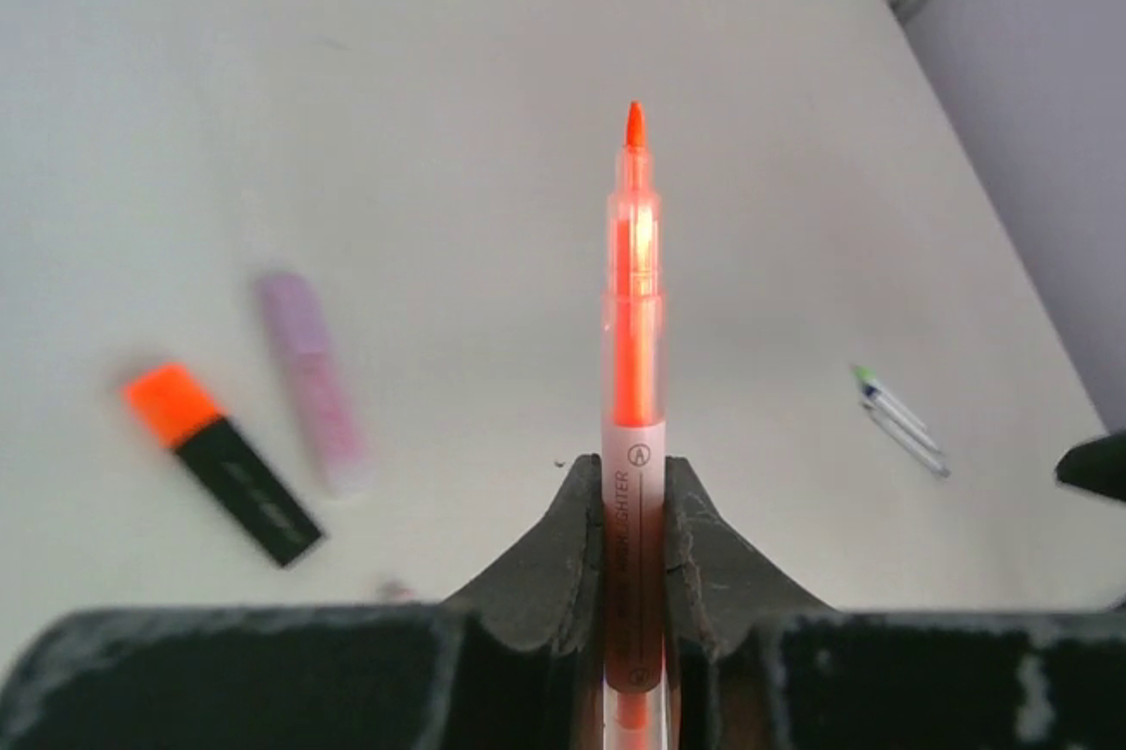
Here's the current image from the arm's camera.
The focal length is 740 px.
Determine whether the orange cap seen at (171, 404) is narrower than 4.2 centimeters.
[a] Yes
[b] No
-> a
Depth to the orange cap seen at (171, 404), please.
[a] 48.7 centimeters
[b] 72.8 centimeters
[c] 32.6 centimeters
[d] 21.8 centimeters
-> c
